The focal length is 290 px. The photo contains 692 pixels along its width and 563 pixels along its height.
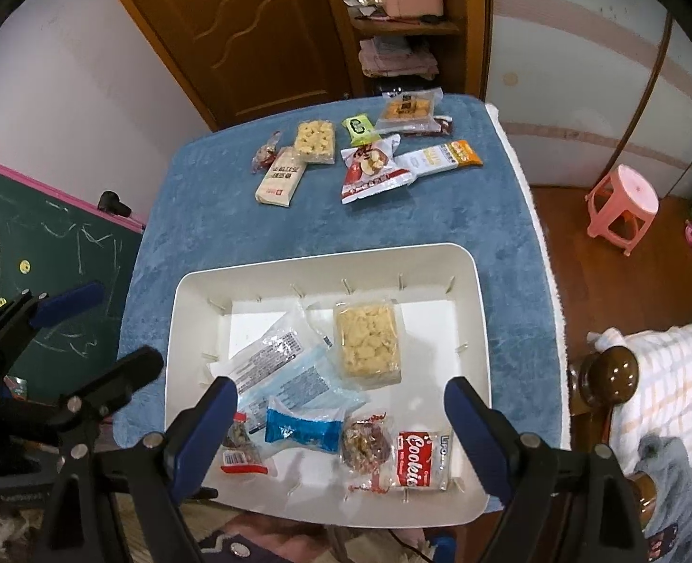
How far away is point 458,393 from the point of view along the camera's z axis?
0.100 meters

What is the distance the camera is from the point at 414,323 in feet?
1.031

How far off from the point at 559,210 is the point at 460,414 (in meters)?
1.379

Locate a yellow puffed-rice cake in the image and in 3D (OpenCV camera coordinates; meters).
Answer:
(368, 347), at (0.023, 0.065, 0.282)

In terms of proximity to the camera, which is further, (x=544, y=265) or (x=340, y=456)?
(x=544, y=265)

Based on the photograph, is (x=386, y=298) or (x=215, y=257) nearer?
(x=386, y=298)

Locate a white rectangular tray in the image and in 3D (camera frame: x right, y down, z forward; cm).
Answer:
(475, 305), at (11.4, 1.9, 23.6)

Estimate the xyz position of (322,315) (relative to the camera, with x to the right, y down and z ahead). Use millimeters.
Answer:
(-28, 40, 339)

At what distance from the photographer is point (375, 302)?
311 mm

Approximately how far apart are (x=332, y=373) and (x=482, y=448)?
0.740 feet

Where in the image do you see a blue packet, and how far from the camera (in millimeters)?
(304, 431), 256 millimeters

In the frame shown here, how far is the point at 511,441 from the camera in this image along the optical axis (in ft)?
0.224

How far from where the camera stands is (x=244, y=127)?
0.531m

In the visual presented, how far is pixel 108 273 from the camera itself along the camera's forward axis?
540 millimetres

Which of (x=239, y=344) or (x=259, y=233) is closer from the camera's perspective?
(x=239, y=344)

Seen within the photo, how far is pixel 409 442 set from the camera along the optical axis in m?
0.256

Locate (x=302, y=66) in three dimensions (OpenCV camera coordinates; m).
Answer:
(-0.207, -1.080, 1.151)

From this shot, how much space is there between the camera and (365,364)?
0.276 m

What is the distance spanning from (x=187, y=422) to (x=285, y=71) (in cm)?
158.3

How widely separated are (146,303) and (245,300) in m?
0.215
